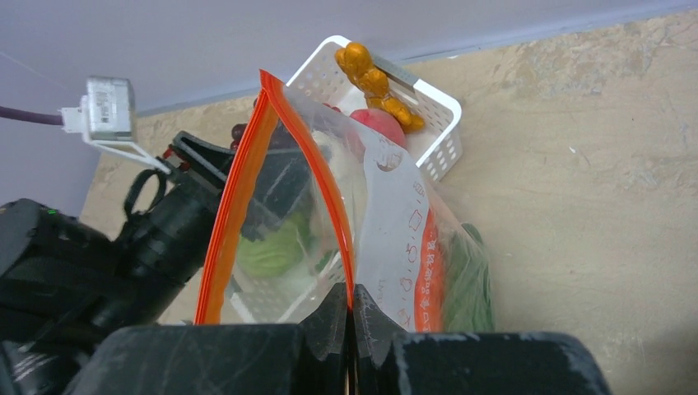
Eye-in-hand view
the spot at pixel column 409, row 151 distance from viewpoint - 43.0 centimeters
estimated depth of the spot at pixel column 663, row 155 - 32.4 centimeters
depth of the spot at pixel column 506, row 320 - 33.4 centimeters
the spot at pixel column 78, row 74 depth estimate - 63.3 centimeters
